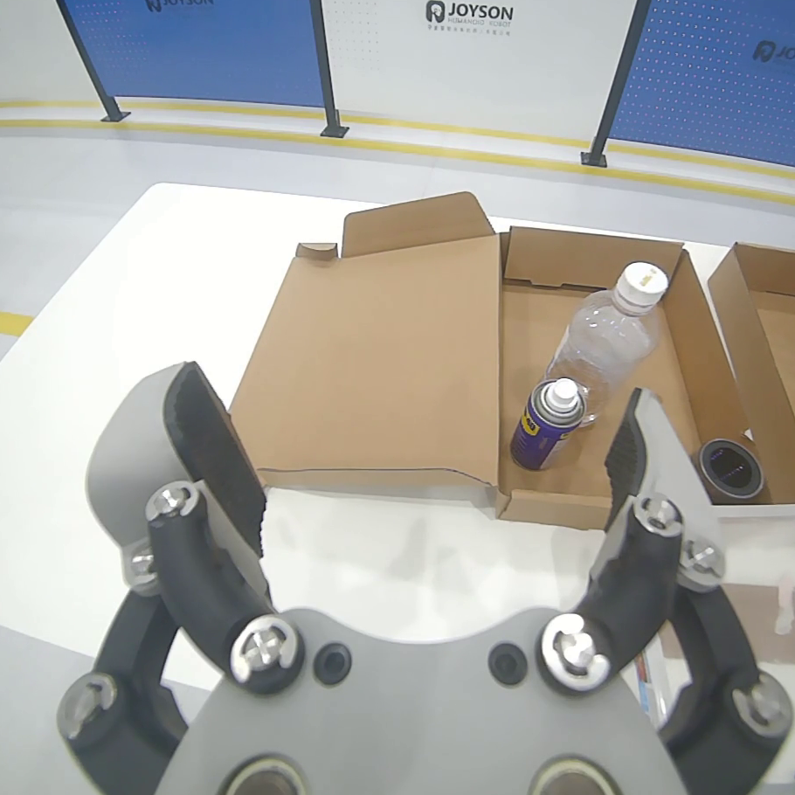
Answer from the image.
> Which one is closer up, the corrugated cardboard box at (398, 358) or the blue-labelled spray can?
The blue-labelled spray can.
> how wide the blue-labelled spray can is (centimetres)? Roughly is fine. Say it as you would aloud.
Four centimetres.
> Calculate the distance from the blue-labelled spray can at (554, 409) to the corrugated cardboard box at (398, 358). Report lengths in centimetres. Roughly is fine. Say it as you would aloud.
Seventeen centimetres.
